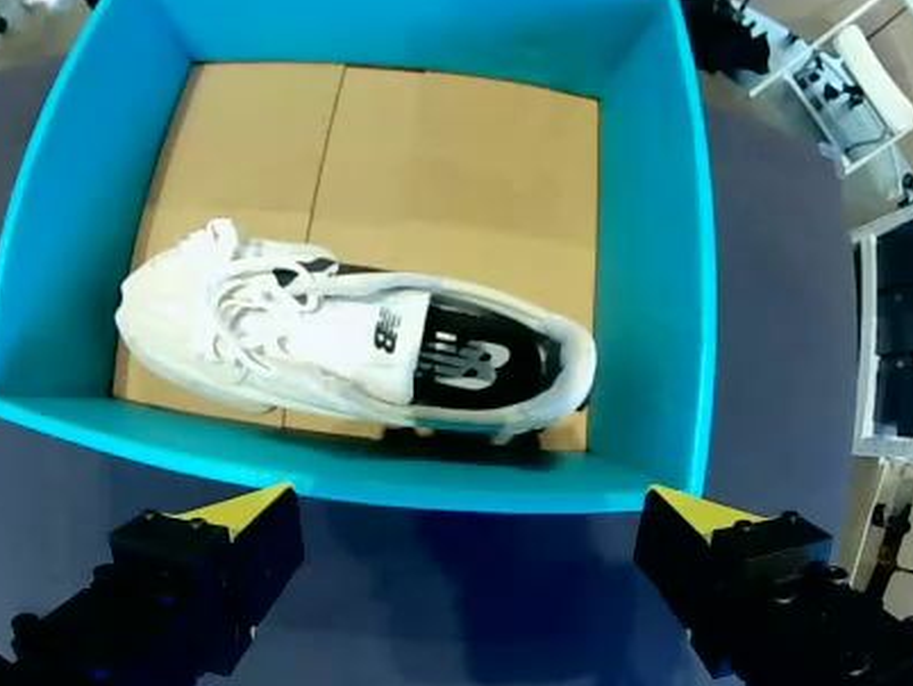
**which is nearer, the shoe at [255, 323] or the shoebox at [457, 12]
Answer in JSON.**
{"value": "shoe"}

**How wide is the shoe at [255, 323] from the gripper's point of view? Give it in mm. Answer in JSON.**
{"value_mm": 70}

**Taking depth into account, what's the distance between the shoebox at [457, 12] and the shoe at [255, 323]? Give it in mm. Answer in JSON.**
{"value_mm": 240}

